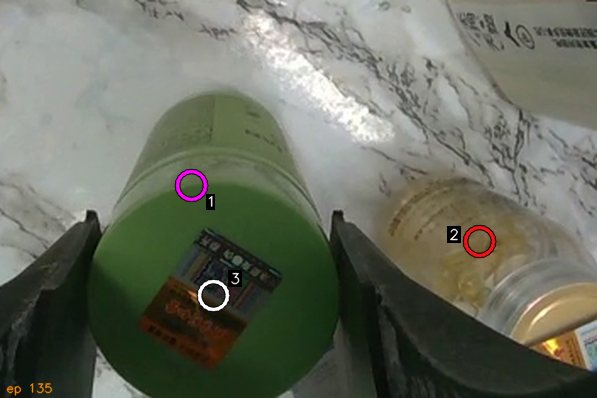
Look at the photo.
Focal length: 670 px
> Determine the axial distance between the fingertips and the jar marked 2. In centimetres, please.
2.3
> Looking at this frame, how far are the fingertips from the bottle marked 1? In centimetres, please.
3.0
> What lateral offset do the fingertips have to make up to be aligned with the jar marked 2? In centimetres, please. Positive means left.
-7.4
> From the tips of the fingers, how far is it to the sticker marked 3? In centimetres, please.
2.4
